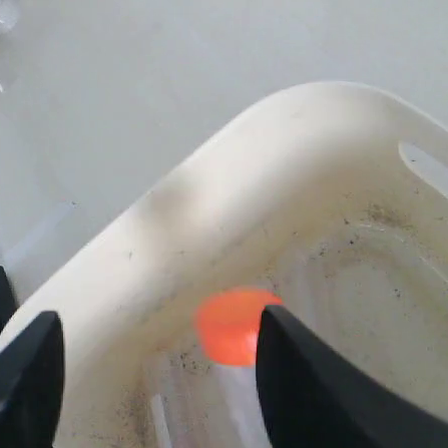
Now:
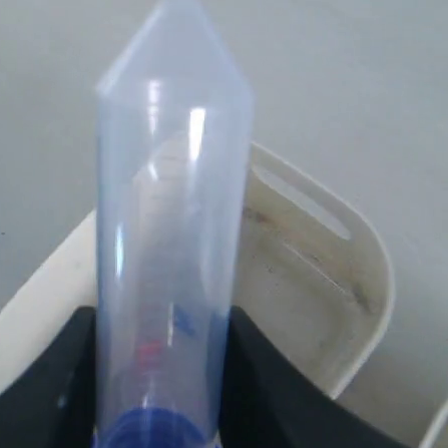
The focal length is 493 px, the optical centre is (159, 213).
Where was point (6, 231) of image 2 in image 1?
[79, 200]
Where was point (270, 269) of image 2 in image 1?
[399, 295]
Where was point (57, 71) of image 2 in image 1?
[160, 23]
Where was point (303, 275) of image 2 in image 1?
out of view
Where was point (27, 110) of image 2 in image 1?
[121, 66]
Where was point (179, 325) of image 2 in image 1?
moved
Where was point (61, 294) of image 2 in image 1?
[107, 286]
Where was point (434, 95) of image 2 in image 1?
out of view
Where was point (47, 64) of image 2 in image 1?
[150, 15]
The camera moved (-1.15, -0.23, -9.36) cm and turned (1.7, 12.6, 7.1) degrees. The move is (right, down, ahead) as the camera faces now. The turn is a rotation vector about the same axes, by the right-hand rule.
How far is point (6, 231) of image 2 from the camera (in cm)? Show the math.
Same point in image 1: (79, 200)
Lens distortion: small
Without the rotation = (79, 200) rotated by (-1.7, -12.6, -7.1) degrees = (-38, 232)
Disparity in x = -38 - 6 = -44 px
Pixels from centre = -38 - 159 = -197 px
Depth = (focal length · move right - pixels from centre · move ahead) / disparity = (493 · (-1.15) - (-197) · (-9.36)) / (-44) = (-566.95 - 1843.92) / (-44) = -2410.87 / (-44) = 54.8 cm
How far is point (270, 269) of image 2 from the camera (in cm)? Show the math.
Same point in image 1: (399, 295)
Lens distortion: small
Without the rotation = (399, 295) rotated by (-1.7, -12.6, -7.1) degrees = (285, 281)
Disparity in x = 285 - 270 = 15 px
Pixels from centre = 285 - 159 = 126 px
Depth = (focal length · move right - pixels from centre · move ahead) / disparity = (493 · (-1.15) - 126 · (-9.36)) / 15 = (-566.95 - (-1179.36)) / 15 = 612.41 / 15 = 40.8 cm
